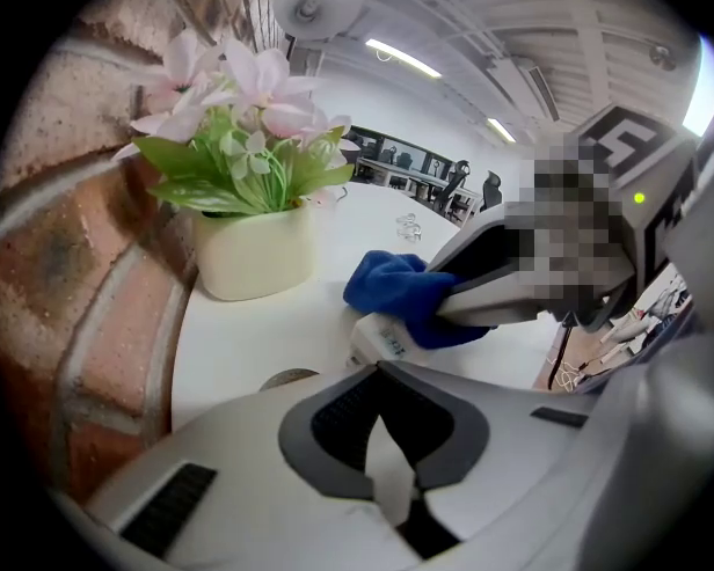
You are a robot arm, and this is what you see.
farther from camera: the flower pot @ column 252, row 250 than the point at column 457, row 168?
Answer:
no
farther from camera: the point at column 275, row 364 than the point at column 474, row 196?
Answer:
no
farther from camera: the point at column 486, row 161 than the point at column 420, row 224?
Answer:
yes
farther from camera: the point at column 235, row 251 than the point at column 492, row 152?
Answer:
no
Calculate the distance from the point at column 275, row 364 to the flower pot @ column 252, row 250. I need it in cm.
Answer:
9.0 cm
